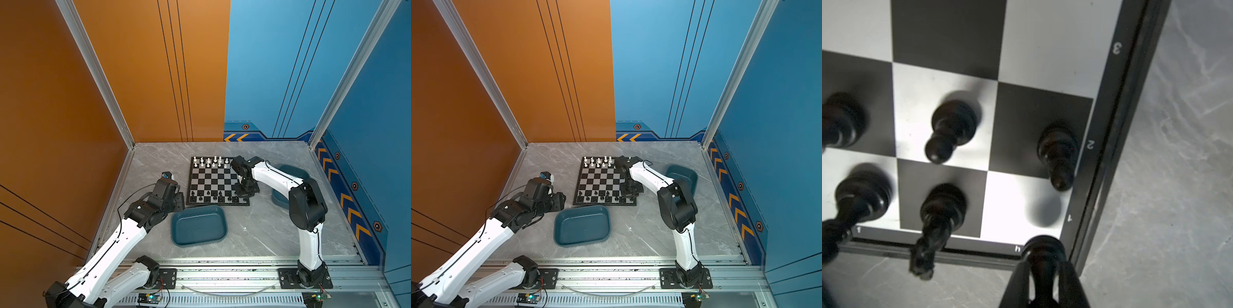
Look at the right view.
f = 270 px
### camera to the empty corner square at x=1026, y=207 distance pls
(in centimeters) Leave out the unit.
11.6

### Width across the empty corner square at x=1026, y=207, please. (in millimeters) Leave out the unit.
35

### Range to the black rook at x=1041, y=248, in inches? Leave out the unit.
3.9

